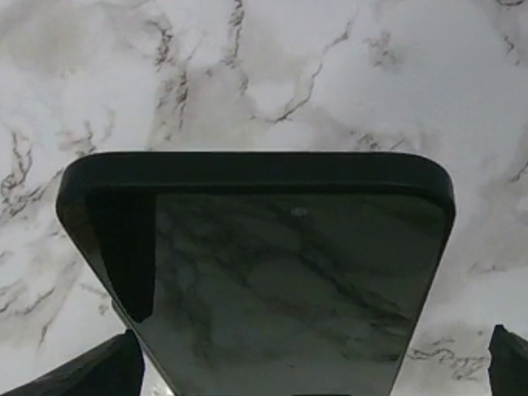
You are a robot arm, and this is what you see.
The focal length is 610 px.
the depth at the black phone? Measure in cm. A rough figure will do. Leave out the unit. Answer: 13
